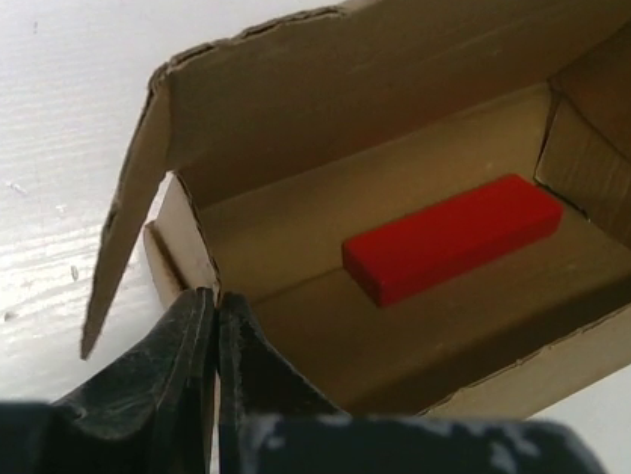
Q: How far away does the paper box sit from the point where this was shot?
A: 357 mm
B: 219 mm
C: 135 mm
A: B: 219 mm
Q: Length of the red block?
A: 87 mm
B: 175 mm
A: A: 87 mm
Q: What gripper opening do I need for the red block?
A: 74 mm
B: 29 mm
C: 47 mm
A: B: 29 mm
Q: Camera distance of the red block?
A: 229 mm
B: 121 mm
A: A: 229 mm
